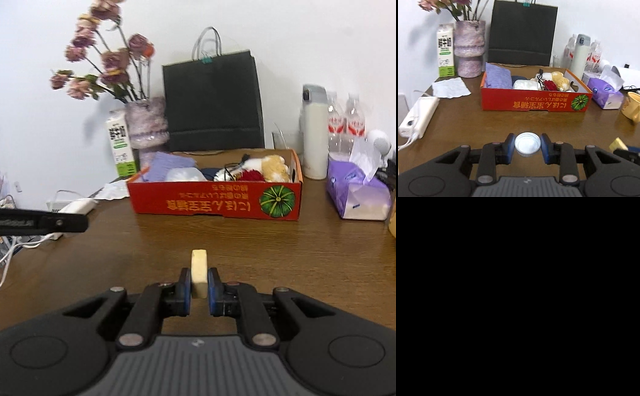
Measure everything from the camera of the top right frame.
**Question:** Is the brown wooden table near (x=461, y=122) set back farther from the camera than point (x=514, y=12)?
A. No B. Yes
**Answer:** A.

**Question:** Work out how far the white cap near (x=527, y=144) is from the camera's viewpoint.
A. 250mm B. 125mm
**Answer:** B.

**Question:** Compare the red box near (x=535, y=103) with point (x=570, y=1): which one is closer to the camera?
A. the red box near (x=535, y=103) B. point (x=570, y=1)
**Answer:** A.

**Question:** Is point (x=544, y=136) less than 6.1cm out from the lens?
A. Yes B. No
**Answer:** B.

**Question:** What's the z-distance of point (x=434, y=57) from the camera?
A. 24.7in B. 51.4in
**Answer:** A.

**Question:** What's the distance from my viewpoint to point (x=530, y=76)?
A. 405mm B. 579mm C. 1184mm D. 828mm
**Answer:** B.

